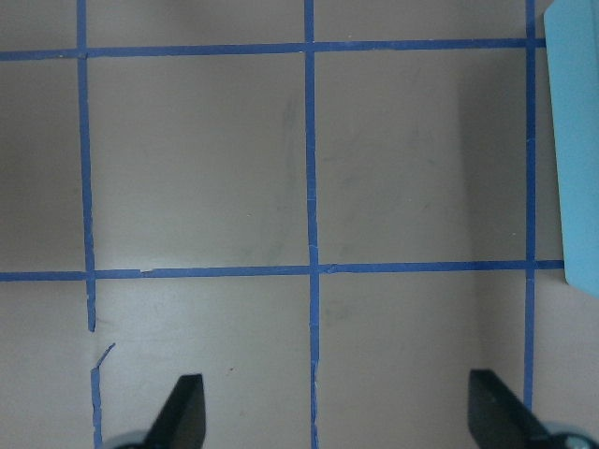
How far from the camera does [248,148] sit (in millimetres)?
471

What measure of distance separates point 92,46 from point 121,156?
120mm

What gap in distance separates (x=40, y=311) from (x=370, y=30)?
475mm

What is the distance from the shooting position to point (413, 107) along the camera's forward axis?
18.44 inches

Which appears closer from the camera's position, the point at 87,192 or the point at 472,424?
the point at 472,424

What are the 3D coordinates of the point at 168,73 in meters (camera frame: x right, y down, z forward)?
(-0.143, -0.162, 0.465)

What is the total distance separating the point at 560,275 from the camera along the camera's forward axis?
48.2 cm

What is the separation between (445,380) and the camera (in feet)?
1.608

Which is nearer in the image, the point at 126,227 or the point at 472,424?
the point at 472,424

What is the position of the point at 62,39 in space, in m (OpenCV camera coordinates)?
(-0.255, -0.197, 0.462)

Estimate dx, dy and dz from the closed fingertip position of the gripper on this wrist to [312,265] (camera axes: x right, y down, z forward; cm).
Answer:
(0.0, -1.3, 32.1)

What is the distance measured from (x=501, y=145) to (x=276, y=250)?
0.269 metres

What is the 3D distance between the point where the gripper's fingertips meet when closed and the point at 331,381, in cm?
35.2

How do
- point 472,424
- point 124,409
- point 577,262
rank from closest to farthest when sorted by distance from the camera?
1. point 472,424
2. point 577,262
3. point 124,409

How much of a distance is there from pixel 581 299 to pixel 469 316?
127 millimetres

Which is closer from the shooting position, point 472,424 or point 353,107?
point 472,424

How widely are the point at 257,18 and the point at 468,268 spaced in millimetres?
354

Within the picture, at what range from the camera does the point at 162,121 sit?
469mm

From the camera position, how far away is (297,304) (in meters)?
0.484

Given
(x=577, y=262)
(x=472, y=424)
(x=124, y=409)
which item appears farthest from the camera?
(x=124, y=409)

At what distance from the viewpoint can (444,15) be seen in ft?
1.514

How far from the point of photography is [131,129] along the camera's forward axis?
47.0cm

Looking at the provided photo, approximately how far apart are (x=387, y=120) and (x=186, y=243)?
25.7 cm

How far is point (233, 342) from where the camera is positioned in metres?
0.487

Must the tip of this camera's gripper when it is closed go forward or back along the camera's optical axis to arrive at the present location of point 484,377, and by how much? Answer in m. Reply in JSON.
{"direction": "back", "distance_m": 0.023}

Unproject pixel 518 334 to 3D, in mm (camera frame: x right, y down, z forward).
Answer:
(242, 123, 486)

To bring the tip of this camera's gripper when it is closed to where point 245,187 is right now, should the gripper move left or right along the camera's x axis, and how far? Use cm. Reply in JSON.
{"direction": "left", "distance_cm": 7.3}
